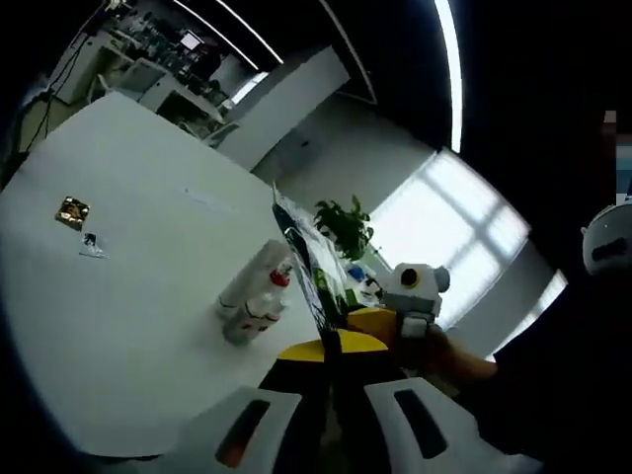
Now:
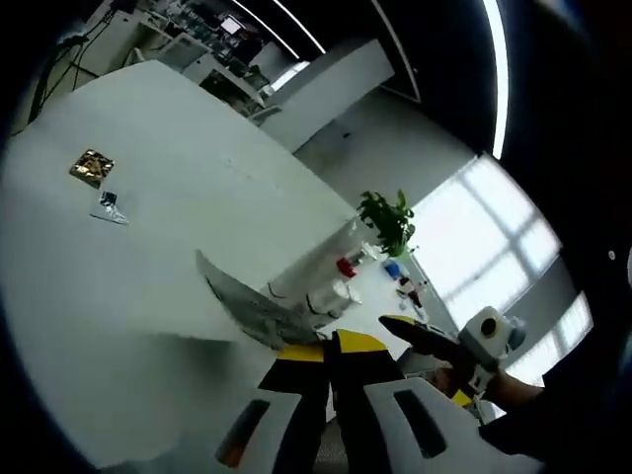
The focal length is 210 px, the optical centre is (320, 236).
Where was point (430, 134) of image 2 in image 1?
[388, 135]
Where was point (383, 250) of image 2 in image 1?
[343, 255]
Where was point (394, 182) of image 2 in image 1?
[356, 186]
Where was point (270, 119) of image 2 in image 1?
[227, 138]
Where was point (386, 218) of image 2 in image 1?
[343, 225]
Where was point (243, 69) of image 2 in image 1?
[202, 86]
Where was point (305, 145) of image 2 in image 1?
[265, 159]
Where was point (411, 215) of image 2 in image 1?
[368, 219]
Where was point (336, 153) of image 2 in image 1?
[297, 163]
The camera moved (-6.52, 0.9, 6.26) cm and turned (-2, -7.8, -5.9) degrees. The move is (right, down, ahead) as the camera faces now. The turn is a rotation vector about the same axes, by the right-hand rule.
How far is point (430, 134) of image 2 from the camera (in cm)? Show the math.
In image 1: (388, 135)
Lens distortion: too large to triangulate
Depth by eye ≈ 258.4 cm
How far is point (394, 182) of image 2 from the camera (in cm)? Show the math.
In image 1: (356, 186)
Lens distortion: small
With the camera's turn undone = (356, 186) rotated by (2, 7.8, 5.9) degrees = (392, 182)
Shift in x = 392 - 394 = -2 px, too small to triangulate
Depth by eye ≈ 271.9 cm
